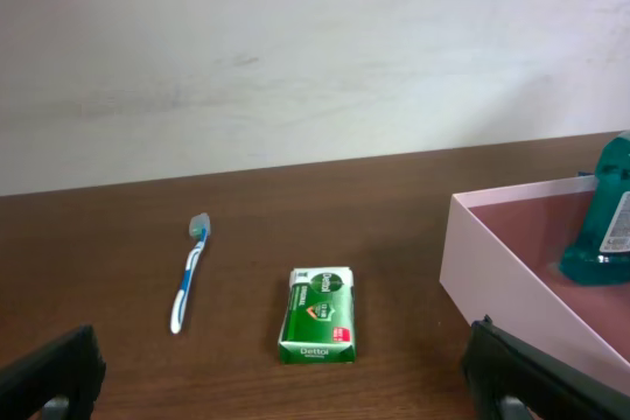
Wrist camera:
**Does the green packet lie closer than 30 centimeters to the tips of the claw? Yes or no?**
Yes

**Can you tell me the distance from the gripper's fingers to the toothbrush?**
38.1 centimeters away.

**Robot, is the teal mouthwash bottle under 60 centimeters from your finger tips? Yes or no?**
Yes

